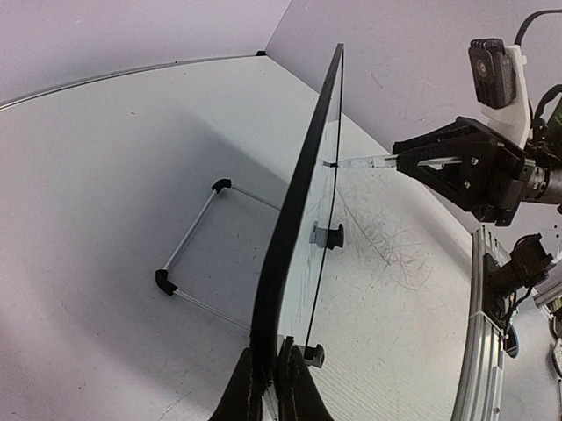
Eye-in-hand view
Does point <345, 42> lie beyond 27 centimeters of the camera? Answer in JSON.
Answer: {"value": true}
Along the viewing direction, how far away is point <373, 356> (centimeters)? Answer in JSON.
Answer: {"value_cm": 30.1}
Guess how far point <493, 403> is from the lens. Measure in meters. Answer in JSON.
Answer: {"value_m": 0.301}
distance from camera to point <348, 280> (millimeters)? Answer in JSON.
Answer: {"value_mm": 361}
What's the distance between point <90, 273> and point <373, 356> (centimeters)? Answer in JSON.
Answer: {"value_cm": 30.8}
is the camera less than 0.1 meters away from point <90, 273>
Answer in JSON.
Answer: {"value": false}
